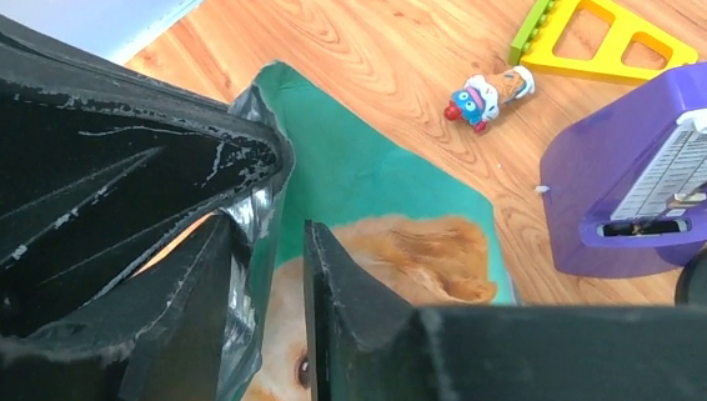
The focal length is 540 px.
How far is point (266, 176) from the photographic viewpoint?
0.139 metres

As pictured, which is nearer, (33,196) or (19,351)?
(19,351)

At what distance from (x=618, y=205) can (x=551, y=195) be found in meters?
0.086

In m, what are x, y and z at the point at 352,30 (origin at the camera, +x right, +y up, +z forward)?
(-0.002, 0.176, 0.547)

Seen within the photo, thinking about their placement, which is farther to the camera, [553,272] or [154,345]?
[553,272]

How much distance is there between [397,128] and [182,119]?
0.405 metres

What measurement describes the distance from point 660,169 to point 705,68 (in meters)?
0.063

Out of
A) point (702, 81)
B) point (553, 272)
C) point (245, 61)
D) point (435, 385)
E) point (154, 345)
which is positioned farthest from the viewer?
point (245, 61)

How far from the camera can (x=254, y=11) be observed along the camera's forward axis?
1.883ft

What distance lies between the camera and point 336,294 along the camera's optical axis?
9.1 cm

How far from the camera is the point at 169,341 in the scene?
7.9 cm

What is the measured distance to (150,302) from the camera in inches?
3.30

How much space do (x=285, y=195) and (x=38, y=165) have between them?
0.231 ft

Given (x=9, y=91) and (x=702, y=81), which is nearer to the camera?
(x=9, y=91)

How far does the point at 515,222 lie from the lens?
0.468 m

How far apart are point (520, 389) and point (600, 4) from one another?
0.543 m

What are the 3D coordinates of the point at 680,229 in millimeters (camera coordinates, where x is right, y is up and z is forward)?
(218, -18, 391)

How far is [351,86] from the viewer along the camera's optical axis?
528 millimetres

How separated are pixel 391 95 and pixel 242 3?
0.209 meters

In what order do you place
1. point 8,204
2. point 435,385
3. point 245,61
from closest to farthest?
point 435,385
point 8,204
point 245,61

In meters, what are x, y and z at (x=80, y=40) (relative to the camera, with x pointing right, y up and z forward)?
(-0.323, 0.189, 0.588)

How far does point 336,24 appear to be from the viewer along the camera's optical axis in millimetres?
553

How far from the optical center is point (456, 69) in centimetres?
51.7
